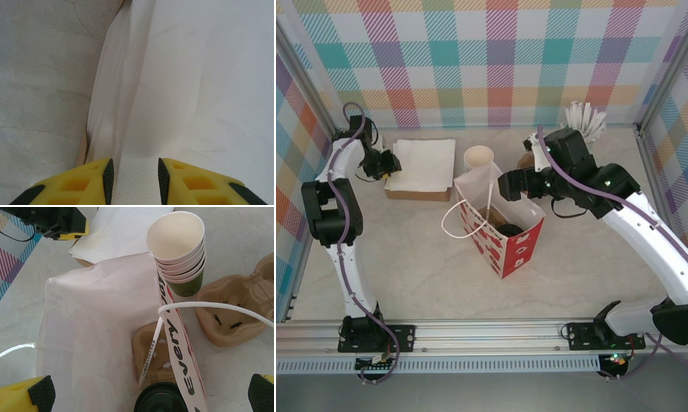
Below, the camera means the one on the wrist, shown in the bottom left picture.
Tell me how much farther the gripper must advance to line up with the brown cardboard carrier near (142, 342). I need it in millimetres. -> approx. 253 mm
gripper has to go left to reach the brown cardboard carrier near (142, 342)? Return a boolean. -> true
